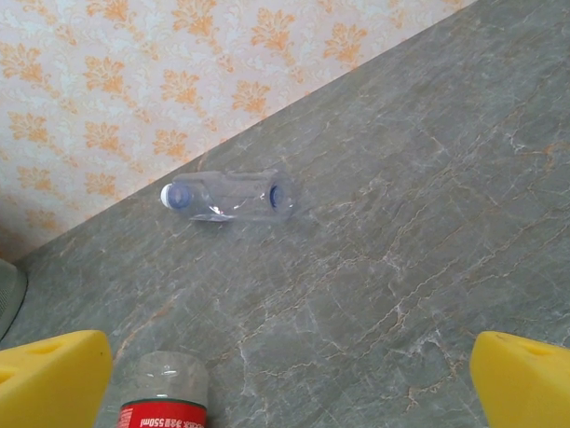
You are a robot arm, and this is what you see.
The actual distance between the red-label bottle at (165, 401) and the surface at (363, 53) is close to forty-five centimetres.
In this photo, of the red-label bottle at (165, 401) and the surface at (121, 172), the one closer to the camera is the red-label bottle at (165, 401).
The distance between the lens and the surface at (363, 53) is forty-eight centimetres.
